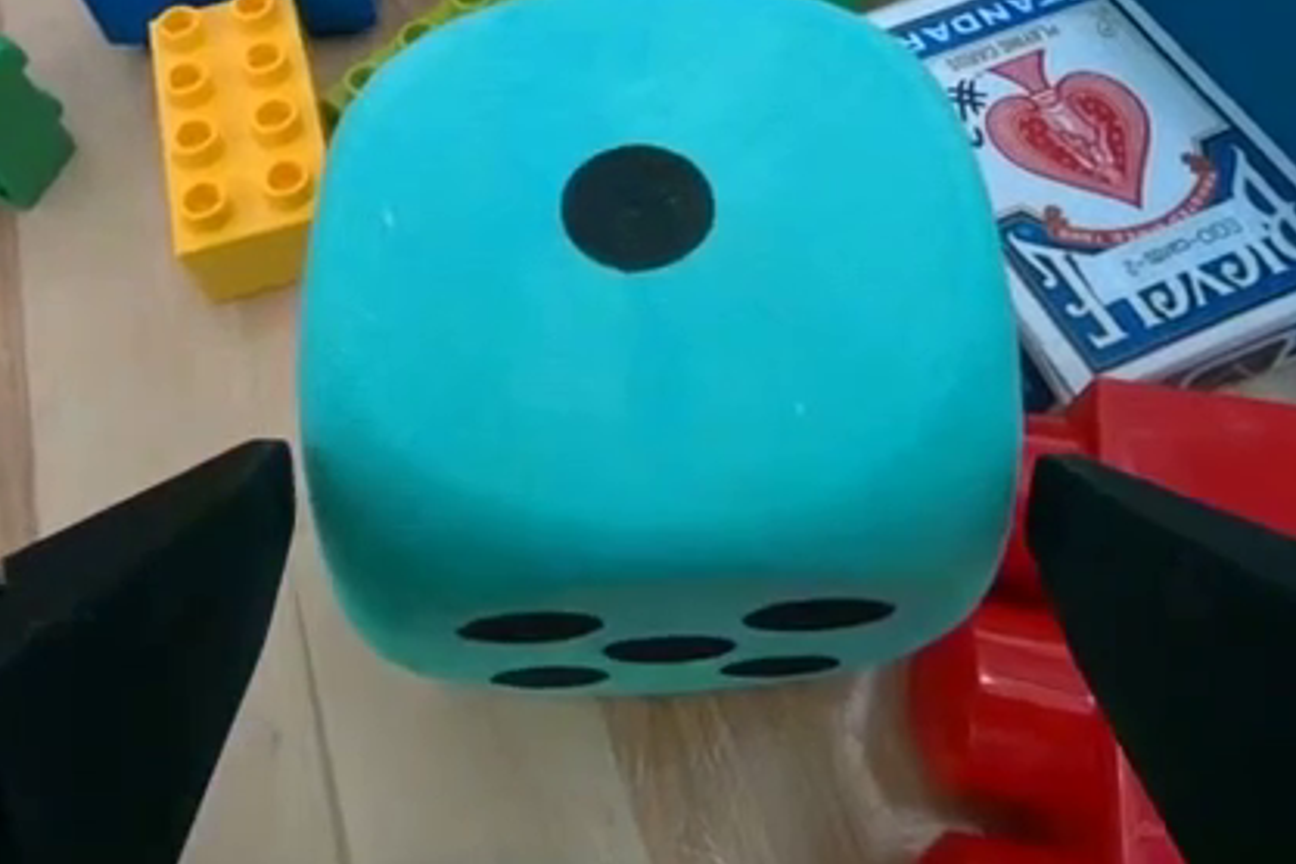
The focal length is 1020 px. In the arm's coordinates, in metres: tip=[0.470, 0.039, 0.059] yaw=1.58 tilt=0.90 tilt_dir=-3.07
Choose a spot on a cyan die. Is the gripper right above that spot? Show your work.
Cyan die: pixel (660, 377)
Going straight down, the gripper lands at: (668, 484)
Error right in the picture ≈ -0.001 m
Error up in the picture ≈ 0.002 m
Picture right, in the arm's axes = (cos(yaw), sin(yaw)) = (cos(1.58), sin(1.58)) = (-0.009, 1.000)
Picture up, in the arm's axes = (-sin(yaw), cos(yaw)) = (-1.000, -0.009)
Move = error right · picture right + error up · picture up = -0.001 · (-0.009, 1.000) + 0.002 · (-1.000, -0.009) = (-0.002, -0.001) m
Target = tip + move = (0.470, 0.039) + (-0.002, -0.001) = (0.468, 0.038) m
Length of the move = √((-0.002)² + (-0.001)²) = 0.002 m
Lined up (within 0.02 m)? 0.002 < 0.02, so yes
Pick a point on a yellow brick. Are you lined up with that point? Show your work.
Yellow brick: pixel (231, 125)
Going straight down, the gripper lands at: (668, 484)
Error right in the picture ≈ -0.082 m
Error up in the picture ≈ 0.095 m
Picture right, in the arm's axes = (cos(yaw), sin(yaw)) = (cos(1.58), sin(1.58)) = (-0.009, 1.000)
Picture up, in the arm's axes = (-sin(yaw), cos(yaw)) = (-1.000, -0.009)
Move = error right · picture right + error up · picture up = -0.082 · (-0.009, 1.000) + 0.095 · (-1.000, -0.009) = (-0.094, -0.083) m
Target = tip + move = (0.470, 0.039) + (-0.094, -0.083) = (0.376, -0.044) m
Length of the move = √((-0.094)² + (-0.083)²) = 0.125 m
Lined up (within 0.02 m)? 0.125 ≥ 0.02, so no
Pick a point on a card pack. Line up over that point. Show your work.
Card pack: pixel (1129, 191)
Going straight down, the gripper lands at: (668, 484)
Error right in the picture ≈ 0.088 m
Error up in the picture ≈ 0.073 m
Picture right, in the arm's axes = (cos(yaw), sin(yaw)) = (cos(1.58), sin(1.58)) = (-0.009, 1.000)
Picture up, in the arm's axes = (-sin(yaw), cos(yaw)) = (-1.000, -0.009)
Move = error right · picture right + error up · picture up = 0.088 · (-0.009, 1.000) + 0.073 · (-1.000, -0.009) = (-0.074, 0.087) m
Target = tip + move = (0.470, 0.039) + (-0.074, 0.087) = (0.396, 0.126) m
Length of the move = √((-0.074)² + 0.087²) = 0.114 m
Lined up to begin with (within 0.02 m)? 0.114 ≥ 0.02, so no
